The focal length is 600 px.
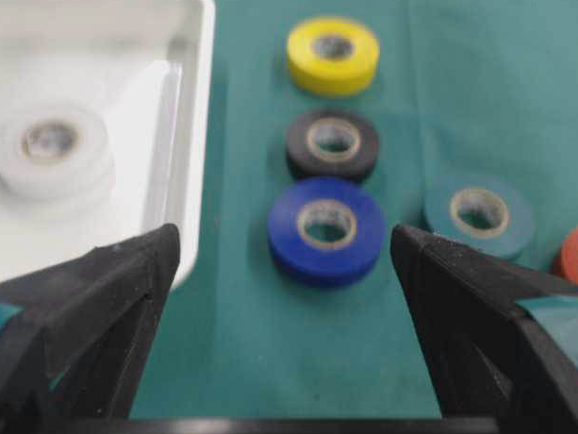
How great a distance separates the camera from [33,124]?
40.8cm

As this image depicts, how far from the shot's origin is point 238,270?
372 millimetres

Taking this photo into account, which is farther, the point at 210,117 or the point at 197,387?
the point at 210,117

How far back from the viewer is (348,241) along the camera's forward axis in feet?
1.208

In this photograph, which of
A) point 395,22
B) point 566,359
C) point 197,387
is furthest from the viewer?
point 395,22

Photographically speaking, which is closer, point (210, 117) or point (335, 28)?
point (210, 117)

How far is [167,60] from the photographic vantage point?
48.8 centimetres

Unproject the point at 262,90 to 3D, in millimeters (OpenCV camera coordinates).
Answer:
(-21, -100, 474)

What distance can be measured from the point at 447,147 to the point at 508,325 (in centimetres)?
36.0

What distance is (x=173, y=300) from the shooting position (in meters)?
0.356

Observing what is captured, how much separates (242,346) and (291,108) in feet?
0.658

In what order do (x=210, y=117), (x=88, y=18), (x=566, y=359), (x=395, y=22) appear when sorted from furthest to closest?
1. (x=395, y=22)
2. (x=88, y=18)
3. (x=210, y=117)
4. (x=566, y=359)

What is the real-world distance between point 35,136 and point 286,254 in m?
0.194

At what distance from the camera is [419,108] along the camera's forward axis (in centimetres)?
46.9

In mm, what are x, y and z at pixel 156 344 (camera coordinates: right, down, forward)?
(-75, 72, 338)

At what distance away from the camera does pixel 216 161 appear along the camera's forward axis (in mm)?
425

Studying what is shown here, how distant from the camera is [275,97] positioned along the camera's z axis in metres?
0.469

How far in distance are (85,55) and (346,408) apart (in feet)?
1.141

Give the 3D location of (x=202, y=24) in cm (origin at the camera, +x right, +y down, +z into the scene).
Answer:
(-6.6, -14.7, 45.7)

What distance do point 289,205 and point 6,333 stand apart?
298 millimetres

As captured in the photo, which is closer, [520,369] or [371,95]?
[520,369]

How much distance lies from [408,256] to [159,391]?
0.216 meters

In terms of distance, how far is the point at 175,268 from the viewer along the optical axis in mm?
166
